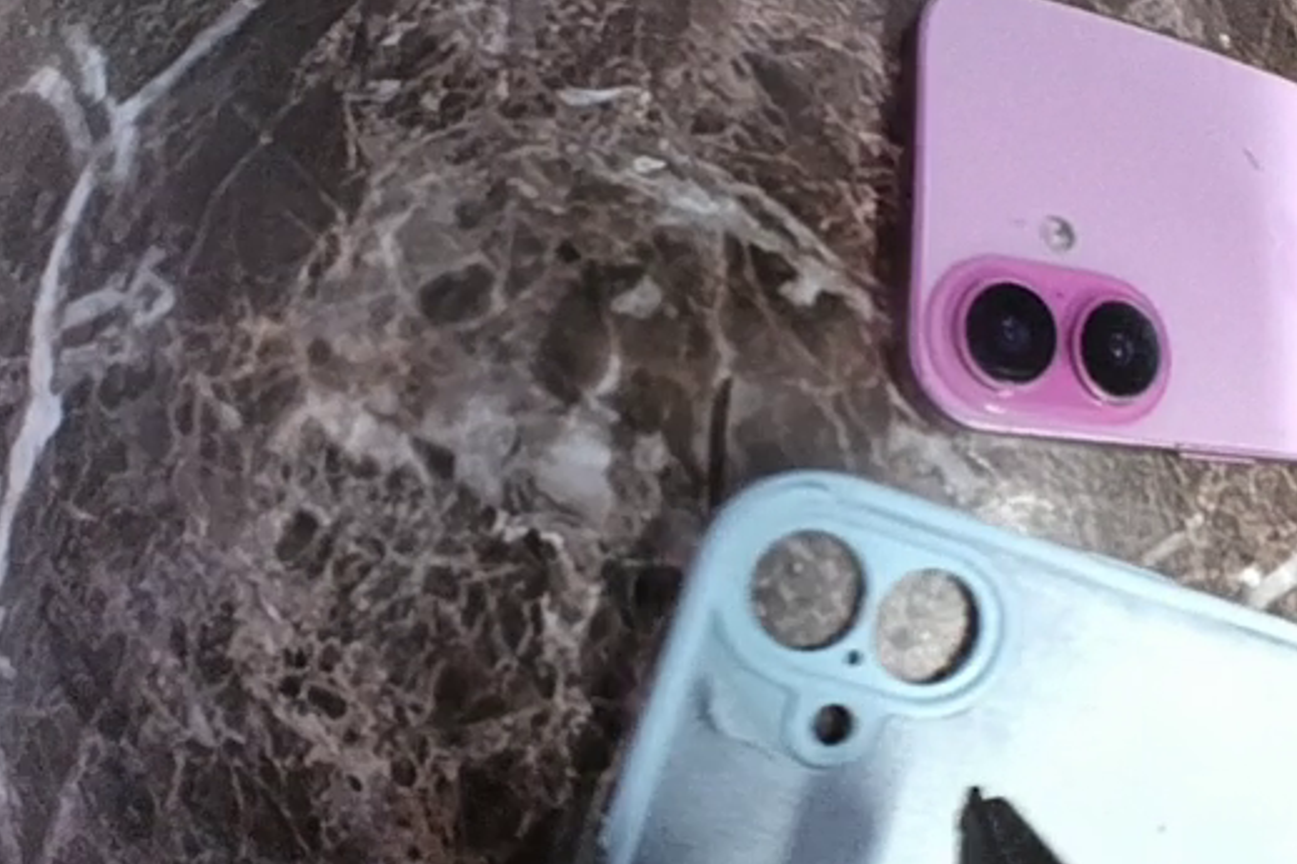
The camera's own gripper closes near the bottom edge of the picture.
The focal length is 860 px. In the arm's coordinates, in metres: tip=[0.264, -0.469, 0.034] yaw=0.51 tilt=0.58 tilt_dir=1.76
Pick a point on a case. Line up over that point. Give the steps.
Case: pixel (1183, 762)
Where the gripper would land: (758, 806)
Offset right in the image ~ 0.069 m
Offset up in the image ~ -0.003 m
Image right, in the arm's axes = (cos(yaw), sin(yaw)) = (cos(0.51), sin(0.51)) = (0.873, 0.488)
Image up, in the arm's axes = (-sin(yaw), cos(yaw)) = (-0.488, 0.873)
Move = offset right * image right + offset up * image up = 0.069 * (0.873, 0.488) + (-0.003) * (-0.488, 0.873) = (0.062, 0.031) m
New position = tip + move = (0.264, -0.469) + (0.062, 0.031) = (0.326, -0.438) m
Distance to move = sqrt(0.062**2 + 0.031**2) = 0.069 m
Lined up to begin with (within 0.02 m)? 0.069 >= 0.02, so no
